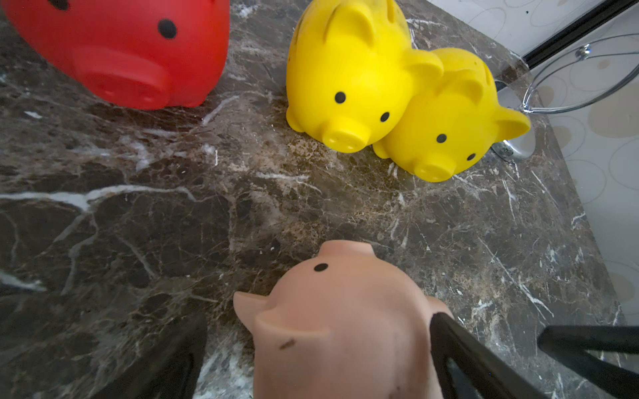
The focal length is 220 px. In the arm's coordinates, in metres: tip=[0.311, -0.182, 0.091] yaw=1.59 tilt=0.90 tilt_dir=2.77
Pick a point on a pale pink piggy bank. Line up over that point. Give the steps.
Pale pink piggy bank: pixel (338, 327)
Spot straight below the gripper: (317, 325)
Error right in the picture ≈ 0.005 m
Error up in the picture ≈ 0.001 m
Picture right, in the arm's axes = (cos(yaw), sin(yaw)) = (cos(1.59), sin(1.59)) = (-0.019, 1.000)
Picture up, in the arm's axes = (-sin(yaw), cos(yaw)) = (-1.000, -0.019)
Move = error right × picture right + error up × picture up = 0.005 × (-0.019, 1.000) + 0.001 × (-1.000, -0.019) = (-0.001, 0.005) m
Goal = tip + move = (0.311, -0.182) + (-0.001, 0.005) = (0.310, -0.177) m
Distance to move = √((-0.001)² + 0.005²) = 0.005 m
Lined up already (within 0.02 m)? 0.005 < 0.02, so yes
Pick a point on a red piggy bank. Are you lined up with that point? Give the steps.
Red piggy bank: pixel (143, 50)
Spot straight below the gripper: (317, 325)
Error right in the picture ≈ -0.086 m
Error up in the picture ≈ 0.114 m
Picture right, in the arm's axes = (cos(yaw), sin(yaw)) = (cos(1.59), sin(1.59)) = (-0.019, 1.000)
Picture up, in the arm's axes = (-sin(yaw), cos(yaw)) = (-1.000, -0.019)
Move = error right × picture right + error up × picture up = -0.086 × (-0.019, 1.000) + 0.114 × (-1.000, -0.019) = (-0.112, -0.088) m
Goal = tip + move = (0.311, -0.182) + (-0.112, -0.088) = (0.199, -0.270) m
Distance to move = √((-0.112)² + (-0.088)²) = 0.142 m
Lined up (within 0.02 m)? 0.142 ≥ 0.02, so no
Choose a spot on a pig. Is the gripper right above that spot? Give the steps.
Pig: pixel (453, 121)
Spot straight below the gripper: (317, 325)
Error right in the picture ≈ 0.118 m
Error up in the picture ≈ 0.130 m
Picture right, in the arm's axes = (cos(yaw), sin(yaw)) = (cos(1.59), sin(1.59)) = (-0.019, 1.000)
Picture up, in the arm's axes = (-sin(yaw), cos(yaw)) = (-1.000, -0.019)
Move = error right × picture right + error up × picture up = 0.118 × (-0.019, 1.000) + 0.130 × (-1.000, -0.019) = (-0.132, 0.116) m
Goal = tip + move = (0.311, -0.182) + (-0.132, 0.116) = (0.179, -0.066) m
Distance to move = √((-0.132)² + 0.116²) = 0.176 m
Lined up (within 0.02 m)? 0.176 ≥ 0.02, so no
